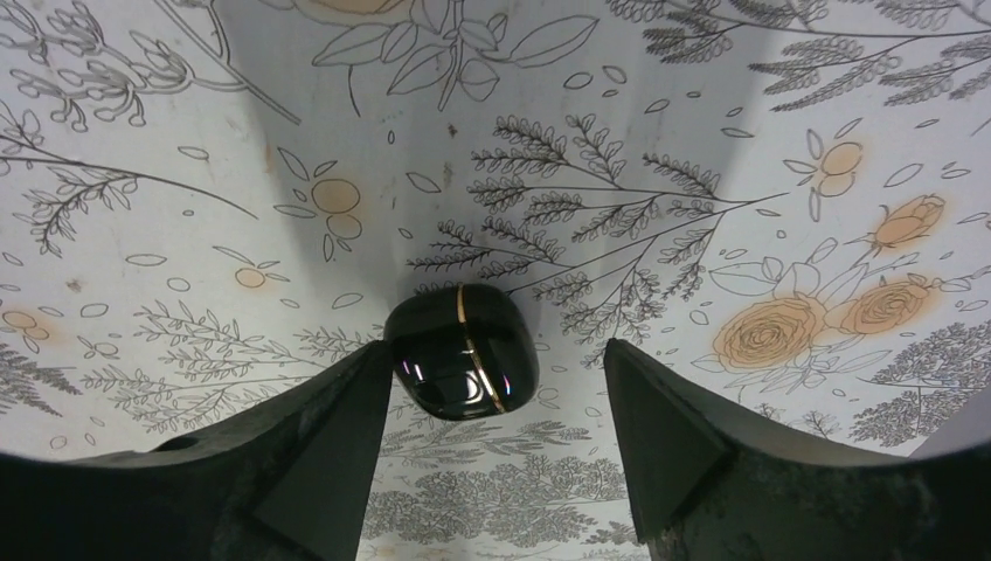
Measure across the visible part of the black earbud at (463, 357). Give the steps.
Physical size ≈ 4.1 cm
Edges: (446, 289), (478, 416)
Size in pixels = √((478 − 446)² + (416 − 289)²) = 131 px
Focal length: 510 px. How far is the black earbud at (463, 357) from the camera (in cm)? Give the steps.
Depth = focal length × physical size ÷ size in pixels = 510 × 4.1 ÷ 131 = 16.0 cm
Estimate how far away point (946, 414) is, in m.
0.230
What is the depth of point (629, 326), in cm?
17.8
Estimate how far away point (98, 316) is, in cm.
16.0
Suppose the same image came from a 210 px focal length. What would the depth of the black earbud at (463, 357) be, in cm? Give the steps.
Depth = focal length × physical size ÷ size in pixels = 210 × 4.1 ÷ 131 = 6.6 cm
